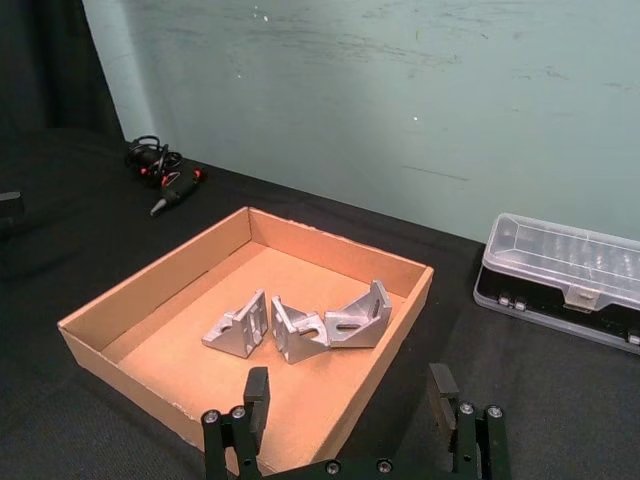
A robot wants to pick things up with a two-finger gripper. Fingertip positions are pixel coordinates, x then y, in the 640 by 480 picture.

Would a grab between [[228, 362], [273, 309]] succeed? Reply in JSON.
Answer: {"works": true}

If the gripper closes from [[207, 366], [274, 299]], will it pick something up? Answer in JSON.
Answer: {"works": true}

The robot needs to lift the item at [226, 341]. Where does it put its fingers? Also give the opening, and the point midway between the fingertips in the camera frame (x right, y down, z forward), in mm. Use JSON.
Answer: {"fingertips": [[220, 361], [269, 306]], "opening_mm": 63, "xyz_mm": [-54, 68, 296]}

